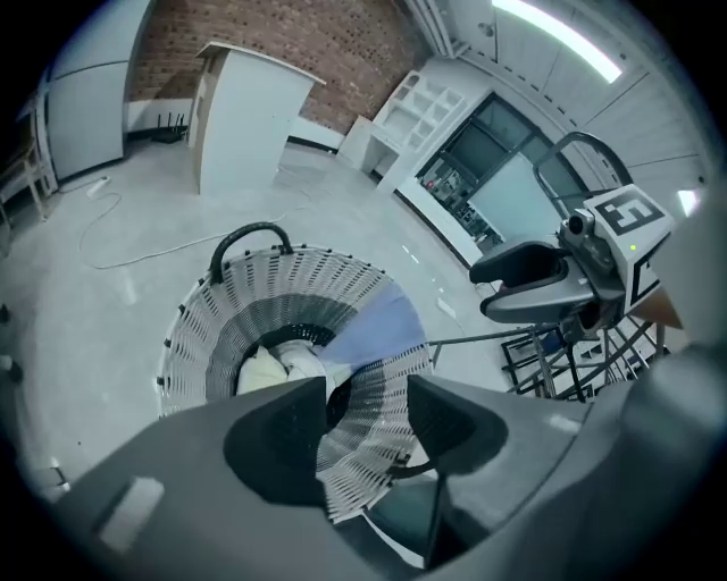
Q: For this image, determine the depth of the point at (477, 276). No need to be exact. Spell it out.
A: Seventeen centimetres
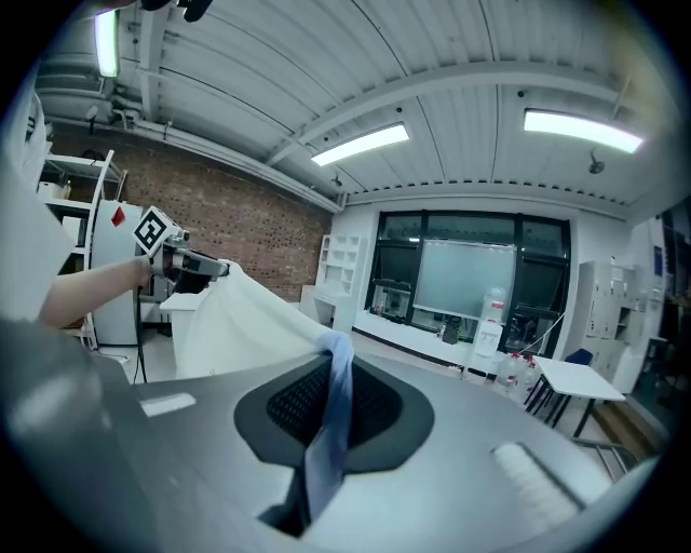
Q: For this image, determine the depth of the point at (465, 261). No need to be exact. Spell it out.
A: Two hundred thirty-seven centimetres
